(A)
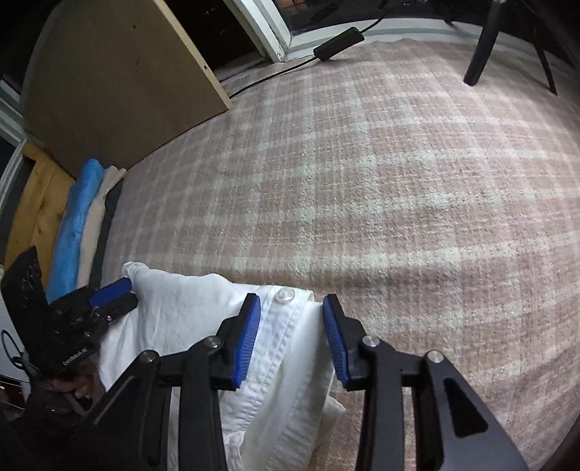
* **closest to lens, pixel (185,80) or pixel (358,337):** pixel (358,337)
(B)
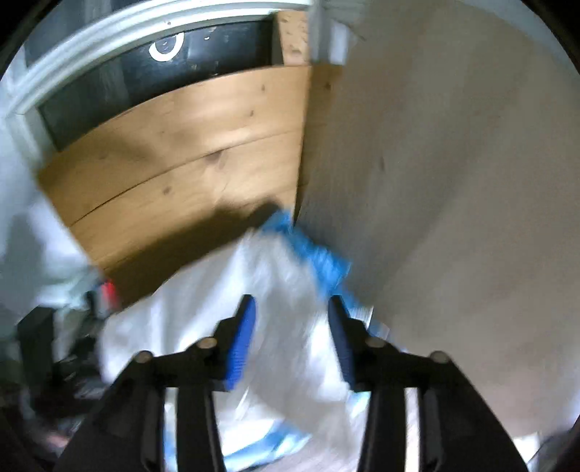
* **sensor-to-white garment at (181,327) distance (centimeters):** 19.5
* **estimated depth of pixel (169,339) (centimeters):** 18.8
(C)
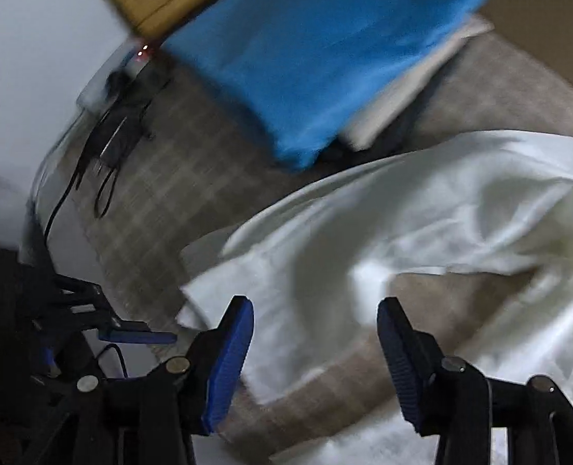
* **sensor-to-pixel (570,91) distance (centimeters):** 23.4
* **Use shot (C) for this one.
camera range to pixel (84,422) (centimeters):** 5.4
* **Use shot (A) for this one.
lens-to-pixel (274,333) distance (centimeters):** 12.1
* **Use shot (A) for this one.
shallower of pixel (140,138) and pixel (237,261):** pixel (237,261)
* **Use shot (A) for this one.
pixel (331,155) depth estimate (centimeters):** 16.7
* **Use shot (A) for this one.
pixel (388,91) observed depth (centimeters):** 16.9
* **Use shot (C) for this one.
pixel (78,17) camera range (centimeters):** 30.7
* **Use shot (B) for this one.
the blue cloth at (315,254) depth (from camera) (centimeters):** 24.6
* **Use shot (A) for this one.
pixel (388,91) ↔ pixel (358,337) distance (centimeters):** 21.9
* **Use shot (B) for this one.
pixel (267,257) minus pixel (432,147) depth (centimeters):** 8.7
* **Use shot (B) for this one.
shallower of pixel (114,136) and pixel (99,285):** pixel (114,136)
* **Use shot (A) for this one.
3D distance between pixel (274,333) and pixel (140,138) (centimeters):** 39.7
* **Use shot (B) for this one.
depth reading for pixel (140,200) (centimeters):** 25.4
